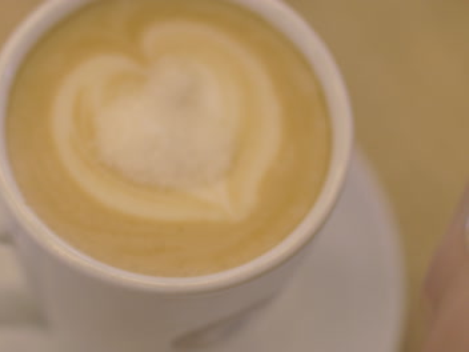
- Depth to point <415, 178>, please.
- about 36 centimetres
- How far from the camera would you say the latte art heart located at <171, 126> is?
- about 27 centimetres
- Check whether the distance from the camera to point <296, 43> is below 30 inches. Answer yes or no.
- yes
